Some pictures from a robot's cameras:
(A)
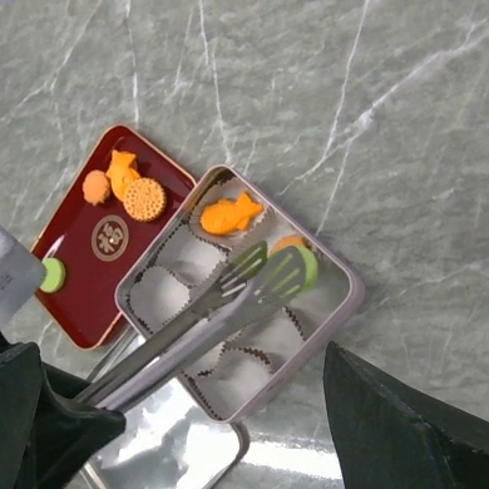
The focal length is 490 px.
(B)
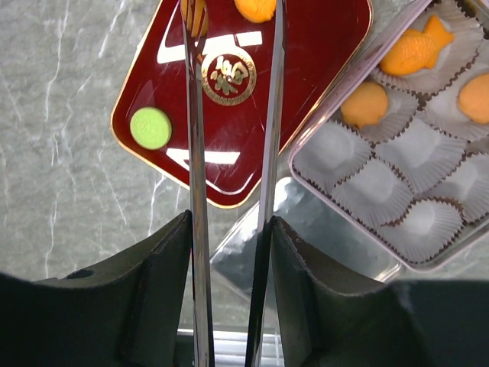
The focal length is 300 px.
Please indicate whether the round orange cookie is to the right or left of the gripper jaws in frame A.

Left.

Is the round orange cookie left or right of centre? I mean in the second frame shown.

Right.

